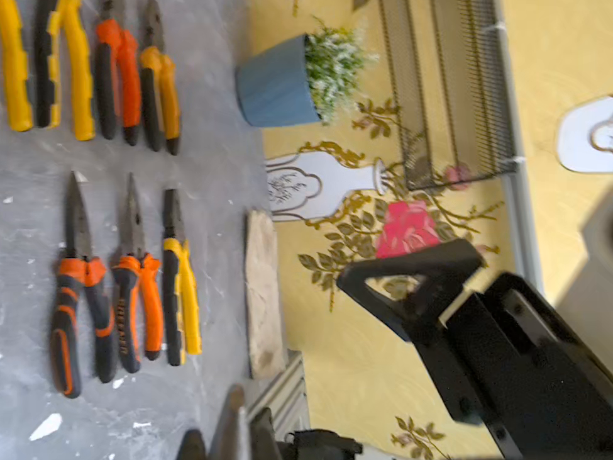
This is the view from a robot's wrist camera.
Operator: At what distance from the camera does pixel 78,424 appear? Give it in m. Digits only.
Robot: 0.30
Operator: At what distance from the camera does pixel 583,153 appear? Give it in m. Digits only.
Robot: 0.75
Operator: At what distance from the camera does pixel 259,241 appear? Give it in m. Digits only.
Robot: 0.69
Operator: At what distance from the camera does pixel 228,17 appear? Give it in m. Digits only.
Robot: 0.70
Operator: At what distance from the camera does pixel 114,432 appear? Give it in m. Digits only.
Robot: 0.34
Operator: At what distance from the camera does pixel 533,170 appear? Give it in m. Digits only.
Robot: 0.77
